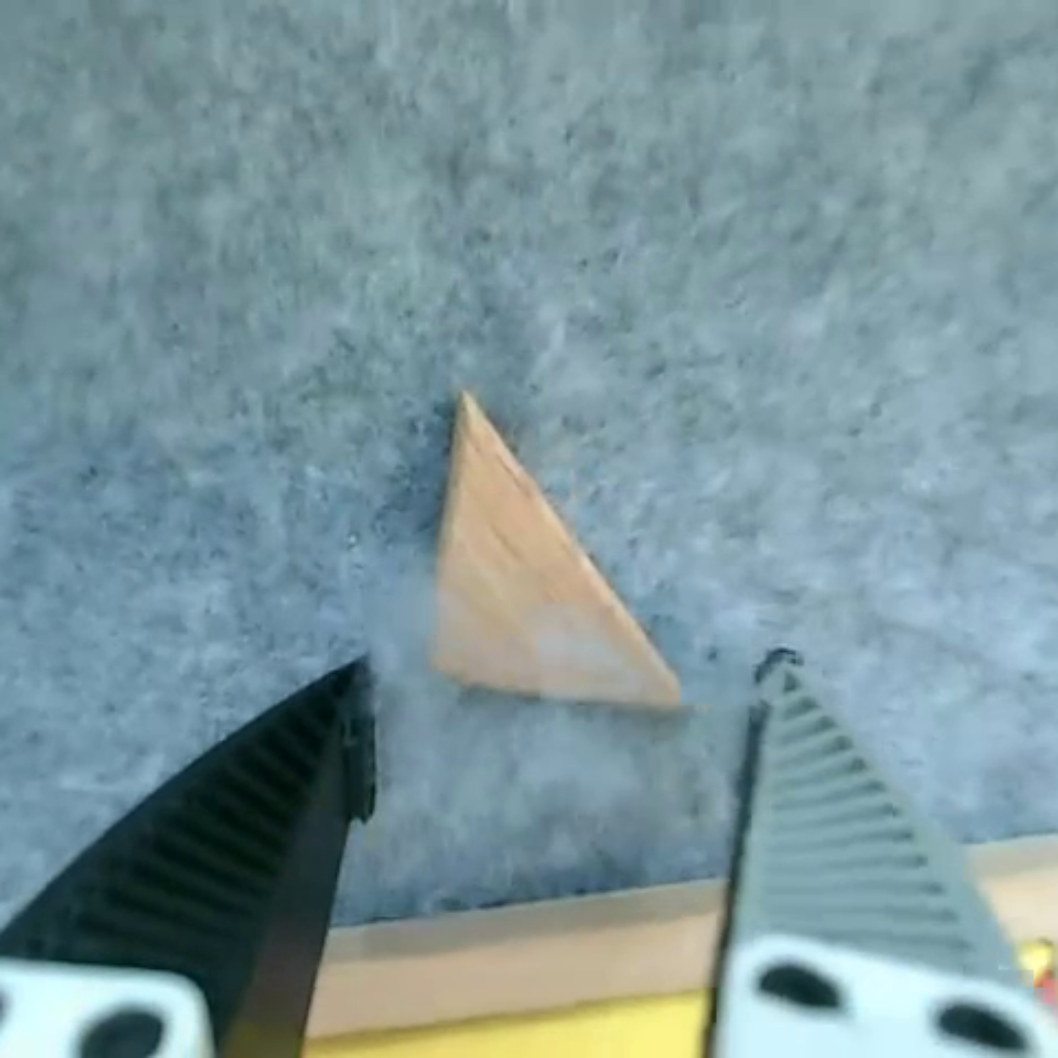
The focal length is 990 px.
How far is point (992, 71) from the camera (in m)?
0.116
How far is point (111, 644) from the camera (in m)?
0.123
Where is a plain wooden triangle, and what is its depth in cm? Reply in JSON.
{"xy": [530, 618], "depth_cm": 11.5}
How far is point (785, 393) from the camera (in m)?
0.121
